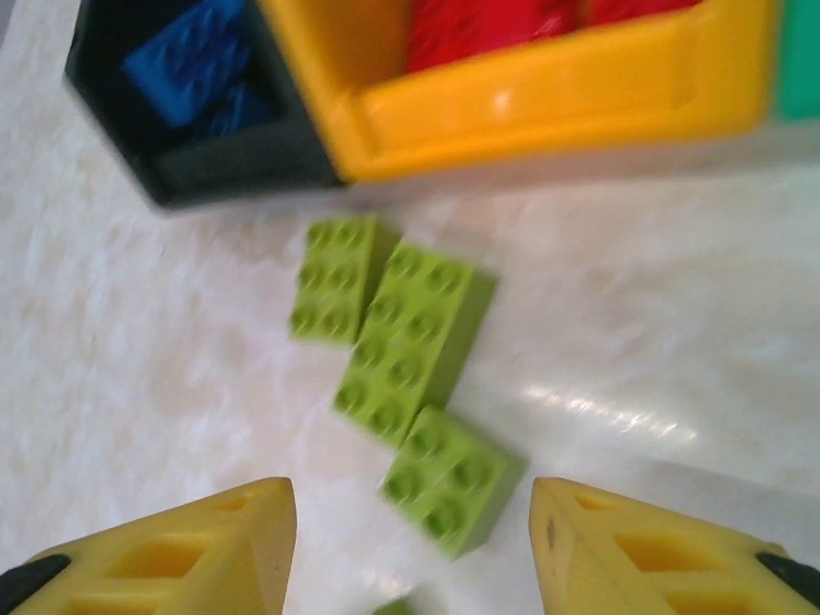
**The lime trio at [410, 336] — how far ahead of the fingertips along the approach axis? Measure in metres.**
around 0.071 m

